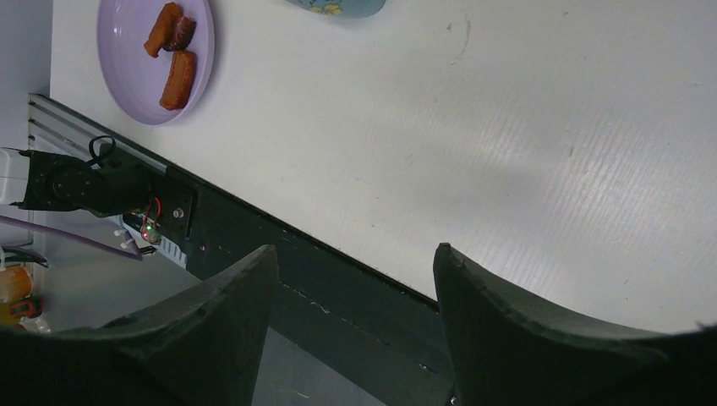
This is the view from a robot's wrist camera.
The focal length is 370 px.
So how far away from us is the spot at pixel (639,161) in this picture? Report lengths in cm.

26.4

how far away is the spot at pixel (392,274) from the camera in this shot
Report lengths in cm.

36.6

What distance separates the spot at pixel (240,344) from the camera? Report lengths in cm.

10.1

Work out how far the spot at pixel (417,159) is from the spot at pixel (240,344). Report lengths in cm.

26.3

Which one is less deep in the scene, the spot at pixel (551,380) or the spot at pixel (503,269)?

spot at pixel (551,380)

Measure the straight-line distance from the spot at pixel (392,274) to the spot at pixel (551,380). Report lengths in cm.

30.8

